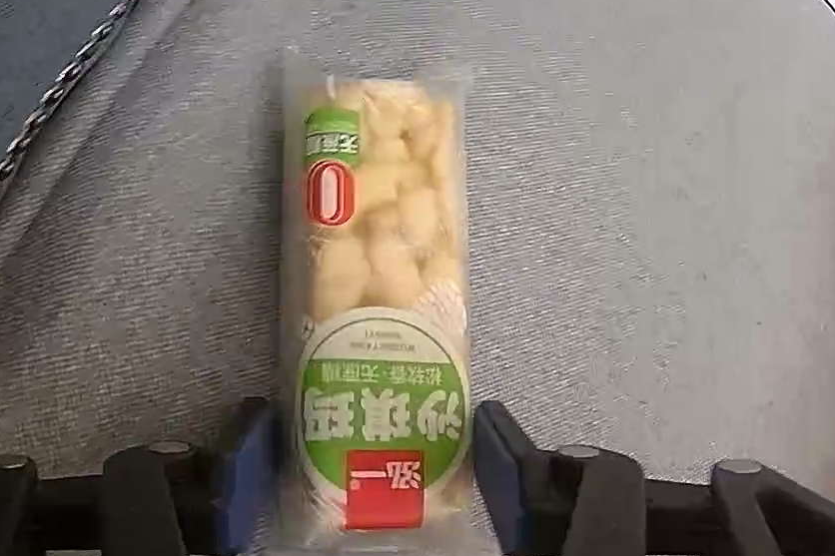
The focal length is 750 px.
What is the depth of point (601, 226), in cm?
23.1
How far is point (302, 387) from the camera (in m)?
0.14
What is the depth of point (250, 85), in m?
0.19
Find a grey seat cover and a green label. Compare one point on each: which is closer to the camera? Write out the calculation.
Grey seat cover: pixel (677, 122), depth ≈ 26.2 cm
Green label: pixel (378, 374), depth ≈ 14.4 cm
Comparison: 14.4 < 26.2
Closer: green label
